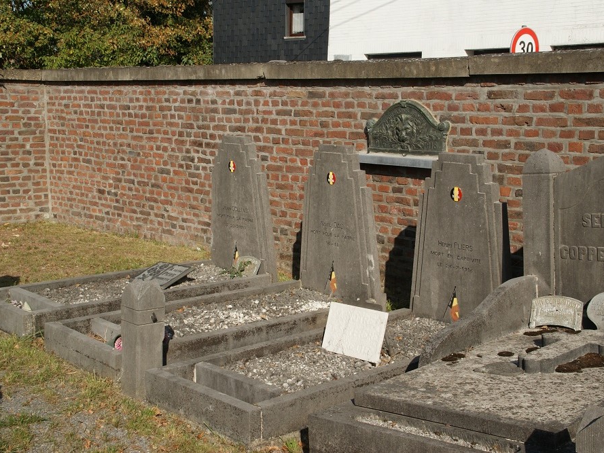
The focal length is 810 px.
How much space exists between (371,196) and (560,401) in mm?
4082

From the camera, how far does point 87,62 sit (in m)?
16.5

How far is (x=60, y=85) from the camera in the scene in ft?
46.1

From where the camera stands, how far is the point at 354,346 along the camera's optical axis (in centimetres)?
688

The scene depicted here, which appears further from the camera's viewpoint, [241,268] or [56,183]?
[56,183]

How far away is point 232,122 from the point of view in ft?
36.2

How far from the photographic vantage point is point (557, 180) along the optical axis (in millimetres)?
6577

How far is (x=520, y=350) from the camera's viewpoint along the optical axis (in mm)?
5911

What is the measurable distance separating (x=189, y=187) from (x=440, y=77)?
4744mm

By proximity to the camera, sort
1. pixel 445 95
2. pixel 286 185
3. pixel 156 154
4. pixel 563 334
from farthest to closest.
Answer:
pixel 156 154
pixel 286 185
pixel 445 95
pixel 563 334

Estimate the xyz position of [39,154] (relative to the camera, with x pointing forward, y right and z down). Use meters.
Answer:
(14.50, -4.69, -1.29)

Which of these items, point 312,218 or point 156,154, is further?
point 156,154

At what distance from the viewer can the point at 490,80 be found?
8.05 m

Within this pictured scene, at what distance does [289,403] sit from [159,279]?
4.26 metres

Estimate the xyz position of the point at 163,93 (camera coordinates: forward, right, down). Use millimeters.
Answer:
(12081, -2063, -1982)

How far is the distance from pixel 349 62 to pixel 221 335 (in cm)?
379

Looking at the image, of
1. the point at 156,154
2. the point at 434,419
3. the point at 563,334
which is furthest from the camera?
the point at 156,154

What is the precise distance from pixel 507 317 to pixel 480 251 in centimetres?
91

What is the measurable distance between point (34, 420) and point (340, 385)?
2212 millimetres

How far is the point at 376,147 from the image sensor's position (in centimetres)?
914

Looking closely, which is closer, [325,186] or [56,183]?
[325,186]

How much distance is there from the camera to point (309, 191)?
28.7 ft

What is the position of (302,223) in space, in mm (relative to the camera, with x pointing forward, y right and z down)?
(9360, 8, -39)
